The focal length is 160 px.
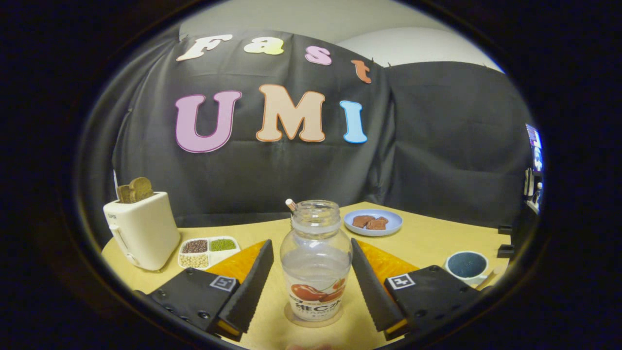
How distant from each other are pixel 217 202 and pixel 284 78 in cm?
74.4

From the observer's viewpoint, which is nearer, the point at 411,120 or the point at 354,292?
the point at 354,292

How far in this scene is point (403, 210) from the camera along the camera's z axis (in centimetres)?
110.9

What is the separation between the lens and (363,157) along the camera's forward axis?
0.97 m

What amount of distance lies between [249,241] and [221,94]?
0.67m

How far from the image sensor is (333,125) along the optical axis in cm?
82.5

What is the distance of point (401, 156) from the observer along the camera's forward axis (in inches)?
43.80

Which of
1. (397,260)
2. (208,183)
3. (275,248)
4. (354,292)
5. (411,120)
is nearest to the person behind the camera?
(397,260)

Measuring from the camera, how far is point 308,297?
105 millimetres

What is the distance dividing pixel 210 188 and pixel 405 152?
1.28 m

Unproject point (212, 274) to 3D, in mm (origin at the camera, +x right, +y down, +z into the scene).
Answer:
(-60, 62, 61)

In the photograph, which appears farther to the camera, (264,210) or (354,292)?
(264,210)

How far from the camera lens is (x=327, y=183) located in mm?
856

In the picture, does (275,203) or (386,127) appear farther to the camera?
(386,127)

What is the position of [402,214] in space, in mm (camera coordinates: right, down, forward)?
(394, 174, 640)

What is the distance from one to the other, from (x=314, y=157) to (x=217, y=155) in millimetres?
456

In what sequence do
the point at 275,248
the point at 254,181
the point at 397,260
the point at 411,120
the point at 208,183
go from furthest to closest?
1. the point at 411,120
2. the point at 254,181
3. the point at 208,183
4. the point at 275,248
5. the point at 397,260

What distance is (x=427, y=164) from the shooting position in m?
0.95

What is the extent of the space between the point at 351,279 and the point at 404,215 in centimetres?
49.3

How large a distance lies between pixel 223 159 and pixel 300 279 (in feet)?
2.01

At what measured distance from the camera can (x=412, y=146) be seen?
3.407ft

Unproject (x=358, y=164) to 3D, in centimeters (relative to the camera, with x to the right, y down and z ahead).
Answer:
(26.5, -11.9, 95.5)

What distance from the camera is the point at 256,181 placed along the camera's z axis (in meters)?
0.65
